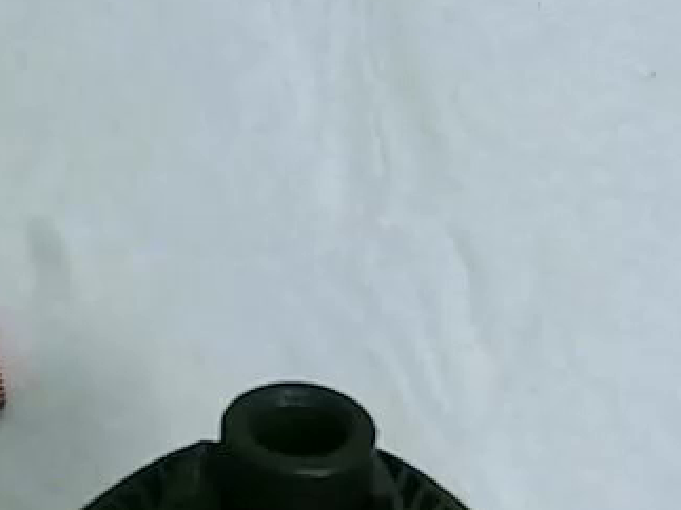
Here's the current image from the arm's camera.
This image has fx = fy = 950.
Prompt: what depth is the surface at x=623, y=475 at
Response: Approx. 194 mm.

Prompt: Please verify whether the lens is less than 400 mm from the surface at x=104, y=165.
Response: Yes.

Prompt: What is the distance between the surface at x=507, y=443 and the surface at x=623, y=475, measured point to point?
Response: Approx. 24 mm.

